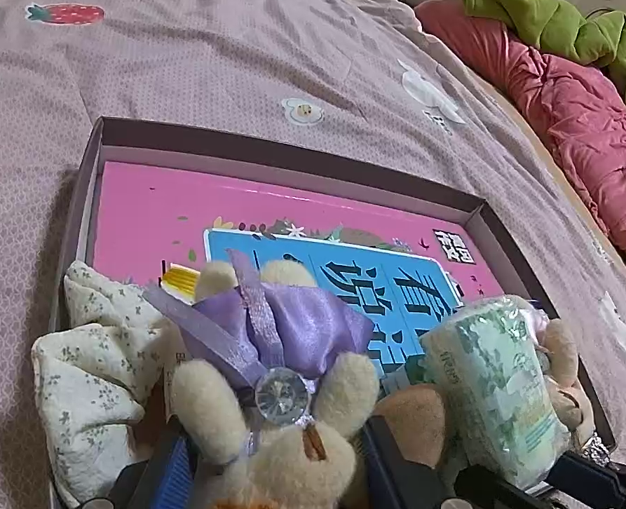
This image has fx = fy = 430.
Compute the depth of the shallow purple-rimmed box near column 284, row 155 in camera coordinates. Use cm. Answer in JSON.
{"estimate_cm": 26.7}

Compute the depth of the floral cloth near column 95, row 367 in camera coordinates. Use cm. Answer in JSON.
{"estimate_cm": 10.9}

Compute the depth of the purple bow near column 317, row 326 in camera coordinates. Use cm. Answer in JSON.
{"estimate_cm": 12.0}

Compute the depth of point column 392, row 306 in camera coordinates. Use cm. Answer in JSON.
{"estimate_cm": 24.3}

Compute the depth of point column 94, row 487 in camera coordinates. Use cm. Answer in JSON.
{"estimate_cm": 9.0}

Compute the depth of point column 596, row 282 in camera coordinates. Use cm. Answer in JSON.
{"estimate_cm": 44.4}

